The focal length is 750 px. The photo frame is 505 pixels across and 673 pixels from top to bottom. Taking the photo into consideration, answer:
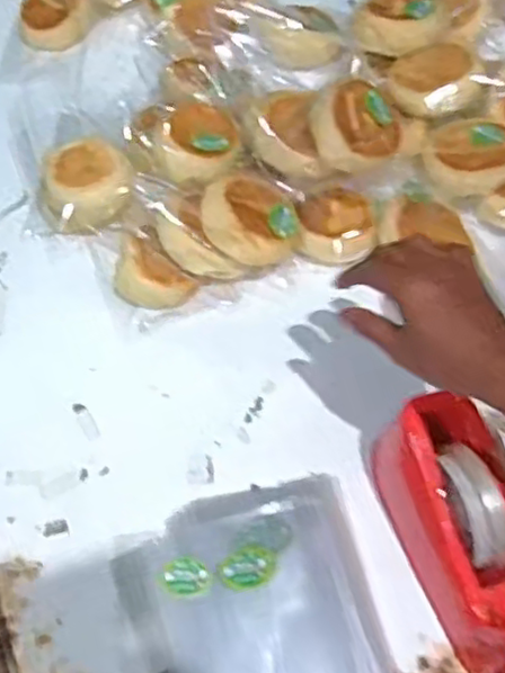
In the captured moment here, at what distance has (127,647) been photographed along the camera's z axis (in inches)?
23.65

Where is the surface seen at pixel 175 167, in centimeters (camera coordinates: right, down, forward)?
(-7.8, -16.9, 73.7)

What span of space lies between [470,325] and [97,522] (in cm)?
35.5

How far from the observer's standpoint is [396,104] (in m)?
0.810

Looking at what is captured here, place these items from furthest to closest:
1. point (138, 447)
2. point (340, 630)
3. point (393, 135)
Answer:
point (393, 135), point (138, 447), point (340, 630)

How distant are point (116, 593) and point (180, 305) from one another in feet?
0.903

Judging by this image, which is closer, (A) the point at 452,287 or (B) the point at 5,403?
(A) the point at 452,287

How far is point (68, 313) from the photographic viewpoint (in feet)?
2.440

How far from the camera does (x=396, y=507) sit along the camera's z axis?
639 mm

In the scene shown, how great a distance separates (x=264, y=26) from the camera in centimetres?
90.3

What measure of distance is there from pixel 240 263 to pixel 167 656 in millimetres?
348

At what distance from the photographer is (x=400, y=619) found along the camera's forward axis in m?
0.605

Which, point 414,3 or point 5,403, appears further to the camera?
point 414,3

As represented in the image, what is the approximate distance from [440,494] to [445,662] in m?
0.138

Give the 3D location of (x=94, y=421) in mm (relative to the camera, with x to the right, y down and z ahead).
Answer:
(-148, 79, 689)

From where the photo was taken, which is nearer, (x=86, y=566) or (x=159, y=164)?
(x=86, y=566)

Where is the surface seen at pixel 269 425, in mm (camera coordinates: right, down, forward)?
(15, 81, 683)

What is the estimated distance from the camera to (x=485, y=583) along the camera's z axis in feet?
1.806

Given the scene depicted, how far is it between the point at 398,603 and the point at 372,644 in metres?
0.039

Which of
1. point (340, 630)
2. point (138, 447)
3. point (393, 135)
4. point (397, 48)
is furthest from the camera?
point (397, 48)

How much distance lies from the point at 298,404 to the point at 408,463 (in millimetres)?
136

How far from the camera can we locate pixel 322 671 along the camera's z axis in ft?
1.922

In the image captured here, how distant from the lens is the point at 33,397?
702mm
